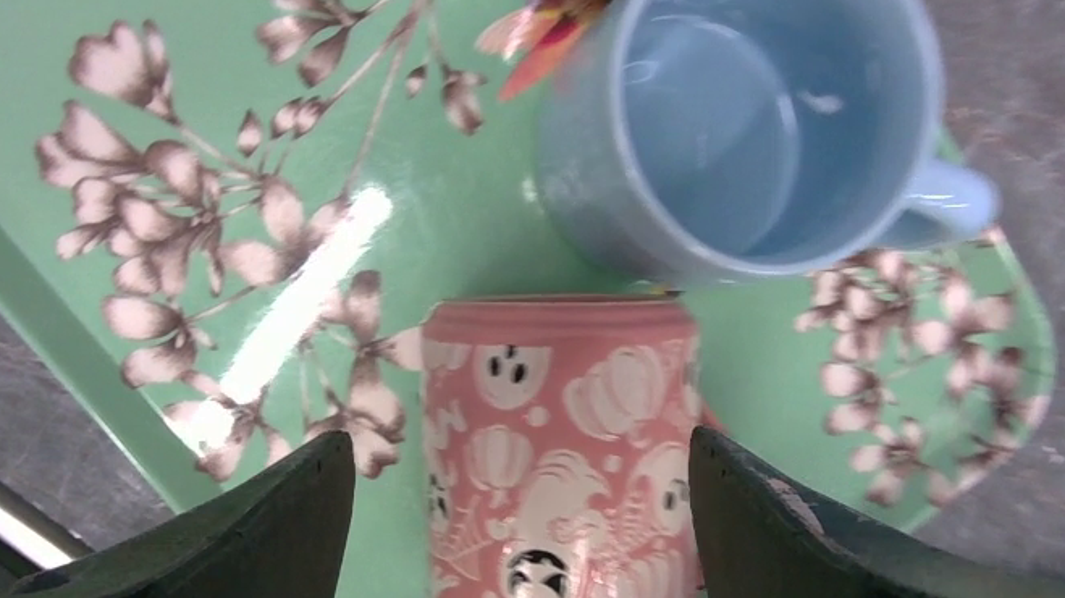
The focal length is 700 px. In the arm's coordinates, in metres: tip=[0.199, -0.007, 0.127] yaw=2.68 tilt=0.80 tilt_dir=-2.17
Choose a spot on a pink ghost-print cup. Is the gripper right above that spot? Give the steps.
Pink ghost-print cup: pixel (559, 400)
Where the gripper would land: (500, 421)
Error right in the picture ~ 0.015 m
Error up in the picture ~ 0.006 m
Picture right, in the arm's axes = (cos(yaw), sin(yaw)) = (cos(2.68), sin(2.68)) = (-0.895, 0.445)
Picture up, in the arm's axes = (-sin(yaw), cos(yaw)) = (-0.445, -0.895)
Move = error right * picture right + error up * picture up = 0.015 * (-0.895, 0.445) + 0.006 * (-0.445, -0.895) = (-0.016, 0.001) m
Goal = tip + move = (0.199, -0.007) + (-0.016, 0.001) = (0.183, -0.006) m
Distance to move = sqrt((-0.016)**2 + 0.001**2) = 0.016 m
Lined up (within 0.02 m)? 0.016 < 0.02, so yes
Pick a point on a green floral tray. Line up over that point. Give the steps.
Green floral tray: pixel (209, 157)
Where the gripper would land: (500, 421)
Error right in the picture ~ -0.092 m
Error up in the picture ~ 0.082 m
Picture right, in the arm's axes = (cos(yaw), sin(yaw)) = (cos(2.68), sin(2.68)) = (-0.895, 0.445)
Picture up, in the arm's axes = (-sin(yaw), cos(yaw)) = (-0.445, -0.895)
Move = error right * picture right + error up * picture up = -0.092 * (-0.895, 0.445) + 0.082 * (-0.445, -0.895) = (0.046, -0.114) m
Goal = tip + move = (0.199, -0.007) + (0.046, -0.114) = (0.245, -0.121) m
Distance to move = sqrt(0.046**2 + (-0.114)**2) = 0.123 m
Lined up before the move (within 0.02 m)? 0.123 >= 0.02, so no
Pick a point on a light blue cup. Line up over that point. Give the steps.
Light blue cup: pixel (740, 165)
Where the gripper would land: (500, 421)
Error right in the picture ~ 0.099 m
Error up in the picture ~ 0.080 m
Picture right, in the arm's axes = (cos(yaw), sin(yaw)) = (cos(2.68), sin(2.68)) = (-0.895, 0.445)
Picture up, in the arm's axes = (-sin(yaw), cos(yaw)) = (-0.445, -0.895)
Move = error right * picture right + error up * picture up = 0.099 * (-0.895, 0.445) + 0.080 * (-0.445, -0.895) = (-0.124, -0.028) m
Goal = tip + move = (0.199, -0.007) + (-0.124, -0.028) = (0.075, -0.035) m
Distance to move = sqrt((-0.124)**2 + (-0.028)**2) = 0.127 m
Lined up before the move (within 0.02 m)? 0.127 >= 0.02, so no
